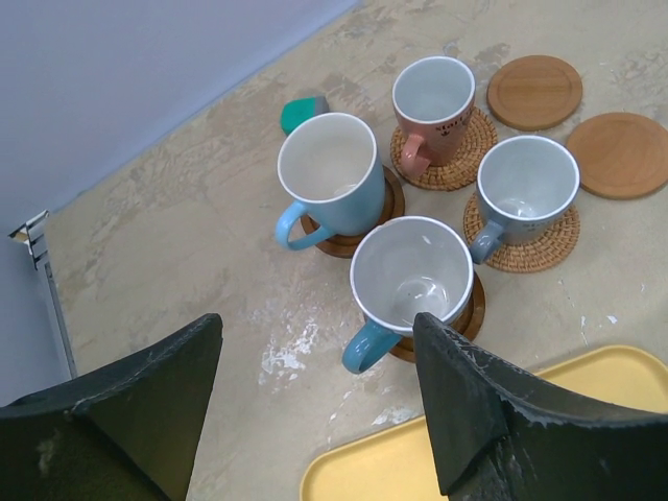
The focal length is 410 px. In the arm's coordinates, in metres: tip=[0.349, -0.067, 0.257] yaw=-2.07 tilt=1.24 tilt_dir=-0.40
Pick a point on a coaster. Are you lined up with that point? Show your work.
Coaster: at (451, 176)
Where the gripper would land if it went straight down: (403, 381)
Offset right in the picture ≈ 0.063 m
Offset up in the picture ≈ 0.192 m
Picture right, in the arm's axes = (cos(yaw), sin(yaw)) = (cos(-2.07), sin(-2.07)) = (-0.479, -0.878)
Picture up, in the arm's axes = (-sin(yaw), cos(yaw)) = (0.878, -0.479)
Move = offset right * picture right + offset up * picture up = 0.063 * (-0.479, -0.878) + 0.192 * (0.878, -0.479) = (0.138, -0.147) m
New position = tip + move = (0.349, -0.067) + (0.138, -0.147) = (0.487, -0.214) m
Length of the move = sqrt(0.138^2 + (-0.147)^2) = 0.202 m
Lined up (within 0.02 m)? 0.202 >= 0.02, so no
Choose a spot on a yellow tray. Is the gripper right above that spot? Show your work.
Yellow tray: at (388, 464)
Where the gripper would land if it went straight down: (403, 381)
Offset right in the picture ≈ -0.016 m
Offset up in the picture ≈ -0.068 m
Picture right, in the arm's axes = (cos(yaw), sin(yaw)) = (cos(-2.07), sin(-2.07)) = (-0.479, -0.878)
Picture up, in the arm's axes = (-sin(yaw), cos(yaw)) = (0.878, -0.479)
Move = offset right * picture right + offset up * picture up = -0.016 * (-0.479, -0.878) + (-0.068) * (0.878, -0.479) = (-0.052, 0.047) m
New position = tip + move = (0.349, -0.067) + (-0.052, 0.047) = (0.297, -0.020) m
Length of the move = sqrt((-0.052)^2 + 0.047^2) = 0.070 m
Lined up (within 0.02 m)? 0.070 >= 0.02, so no
